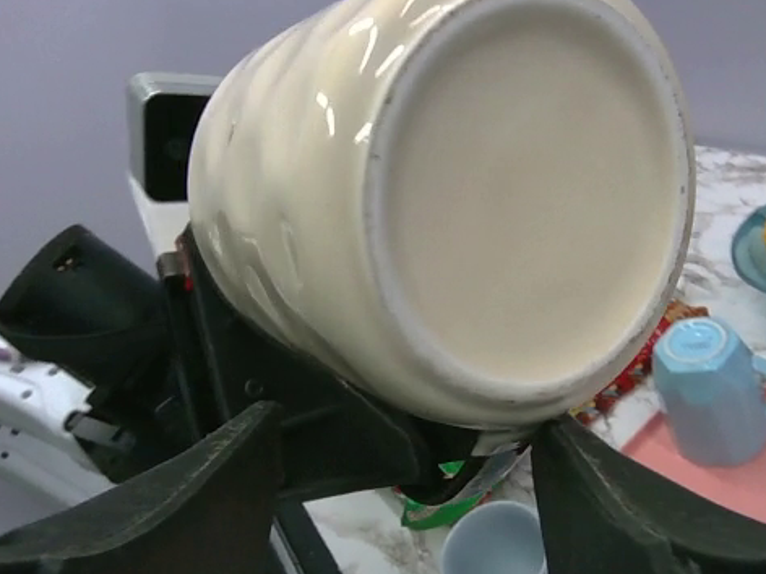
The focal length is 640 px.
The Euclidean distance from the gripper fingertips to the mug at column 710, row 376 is 38.3 cm.
